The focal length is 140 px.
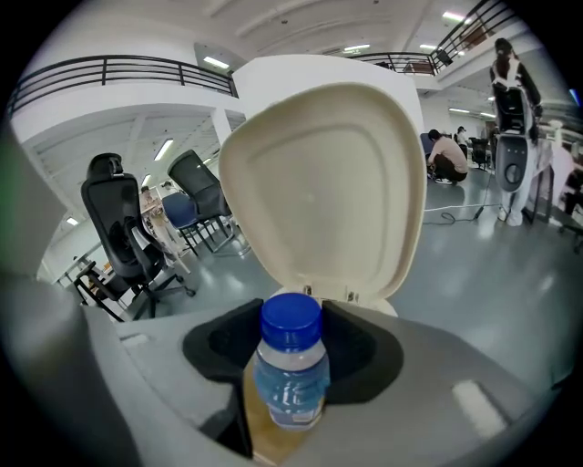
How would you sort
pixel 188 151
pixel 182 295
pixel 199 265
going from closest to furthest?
1. pixel 188 151
2. pixel 182 295
3. pixel 199 265

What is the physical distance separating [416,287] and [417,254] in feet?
0.833

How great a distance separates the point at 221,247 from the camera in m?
1.487

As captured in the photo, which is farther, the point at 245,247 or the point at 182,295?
the point at 245,247

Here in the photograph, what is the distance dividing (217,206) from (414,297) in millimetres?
1420

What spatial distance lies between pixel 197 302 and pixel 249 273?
44.3 cm

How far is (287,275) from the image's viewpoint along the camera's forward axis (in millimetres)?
213

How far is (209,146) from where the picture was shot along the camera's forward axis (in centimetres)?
454.5

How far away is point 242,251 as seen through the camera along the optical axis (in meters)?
1.235

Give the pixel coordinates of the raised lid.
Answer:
(323, 183)

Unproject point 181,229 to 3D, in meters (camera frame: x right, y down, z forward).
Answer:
(-1.244, -0.034, 1.290)

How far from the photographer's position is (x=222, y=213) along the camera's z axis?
1069 mm

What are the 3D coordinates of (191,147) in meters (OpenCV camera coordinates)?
(-3.610, -3.035, 3.771)

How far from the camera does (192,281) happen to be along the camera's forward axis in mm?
1044

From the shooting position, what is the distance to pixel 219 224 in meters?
1.542

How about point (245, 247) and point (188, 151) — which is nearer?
point (188, 151)

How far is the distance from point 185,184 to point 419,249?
1876 millimetres

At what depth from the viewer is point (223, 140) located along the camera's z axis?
240.4 centimetres
